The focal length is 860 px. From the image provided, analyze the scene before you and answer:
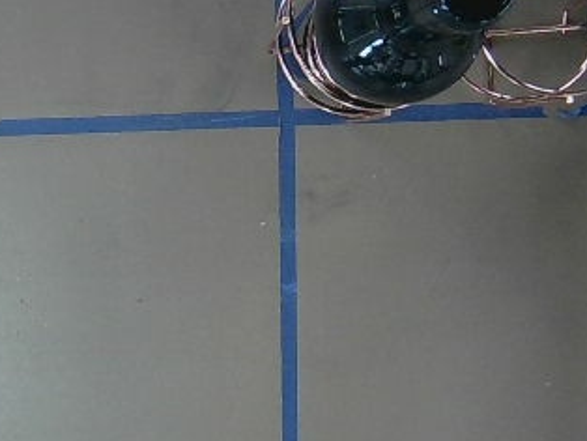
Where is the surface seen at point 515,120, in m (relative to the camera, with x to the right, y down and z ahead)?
(0.132, -0.060, 0.541)

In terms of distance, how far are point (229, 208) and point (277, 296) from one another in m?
0.062

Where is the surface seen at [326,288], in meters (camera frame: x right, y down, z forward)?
(0.020, 0.042, 0.540)

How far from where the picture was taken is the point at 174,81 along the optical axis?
1.705 feet

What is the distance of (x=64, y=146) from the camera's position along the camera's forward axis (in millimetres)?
516

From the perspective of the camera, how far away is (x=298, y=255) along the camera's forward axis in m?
0.536

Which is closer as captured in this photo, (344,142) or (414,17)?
(414,17)

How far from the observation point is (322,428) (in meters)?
0.547

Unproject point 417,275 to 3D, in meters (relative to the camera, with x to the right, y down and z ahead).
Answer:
(0.076, 0.034, 0.544)

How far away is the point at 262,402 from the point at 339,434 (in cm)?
5.3

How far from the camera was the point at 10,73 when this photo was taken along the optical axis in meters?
0.509

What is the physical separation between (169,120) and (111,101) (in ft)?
0.121

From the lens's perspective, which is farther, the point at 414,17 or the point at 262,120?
the point at 262,120

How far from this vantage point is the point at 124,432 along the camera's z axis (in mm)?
536

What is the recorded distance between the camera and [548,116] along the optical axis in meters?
0.543

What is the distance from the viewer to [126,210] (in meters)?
0.524

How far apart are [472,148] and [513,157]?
0.026 meters

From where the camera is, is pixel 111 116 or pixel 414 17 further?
pixel 111 116

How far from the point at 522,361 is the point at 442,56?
0.266 m

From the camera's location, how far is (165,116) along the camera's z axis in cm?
52.1

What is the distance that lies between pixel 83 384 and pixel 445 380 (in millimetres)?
227
